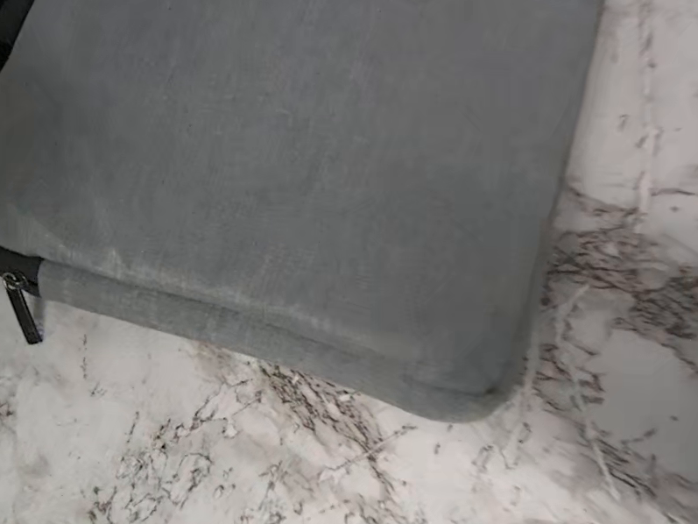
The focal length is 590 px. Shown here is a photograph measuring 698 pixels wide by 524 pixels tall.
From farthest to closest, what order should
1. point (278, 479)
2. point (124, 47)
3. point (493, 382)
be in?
1. point (124, 47)
2. point (278, 479)
3. point (493, 382)

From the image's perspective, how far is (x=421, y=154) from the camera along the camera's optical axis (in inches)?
9.51

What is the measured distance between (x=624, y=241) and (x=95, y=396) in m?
0.254

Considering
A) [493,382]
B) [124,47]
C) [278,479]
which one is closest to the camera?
[493,382]

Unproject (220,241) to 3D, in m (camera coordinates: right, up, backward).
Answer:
(-0.054, 0.007, -0.256)

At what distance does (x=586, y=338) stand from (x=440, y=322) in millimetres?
65

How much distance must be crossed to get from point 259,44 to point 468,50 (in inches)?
3.73

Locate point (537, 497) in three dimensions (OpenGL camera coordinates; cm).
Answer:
(7.4, -8.5, -21.8)

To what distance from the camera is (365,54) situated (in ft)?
0.860

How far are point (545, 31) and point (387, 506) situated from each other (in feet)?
0.635

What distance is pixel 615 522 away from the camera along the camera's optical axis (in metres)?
0.209

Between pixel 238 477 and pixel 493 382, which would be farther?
pixel 238 477

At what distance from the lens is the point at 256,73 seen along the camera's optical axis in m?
0.275

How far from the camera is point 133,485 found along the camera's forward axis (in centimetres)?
26.7

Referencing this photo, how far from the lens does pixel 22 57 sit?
325 millimetres

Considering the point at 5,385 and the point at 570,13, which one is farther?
the point at 5,385

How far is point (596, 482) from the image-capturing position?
21.6cm

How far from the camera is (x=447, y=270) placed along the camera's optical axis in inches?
8.88

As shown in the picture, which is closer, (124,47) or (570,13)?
(570,13)

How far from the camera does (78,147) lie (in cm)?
29.4

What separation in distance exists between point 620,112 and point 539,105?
2.07 inches

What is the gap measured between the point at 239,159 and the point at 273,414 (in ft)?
0.343

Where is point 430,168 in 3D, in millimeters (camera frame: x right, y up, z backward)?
(33, 34, -239)
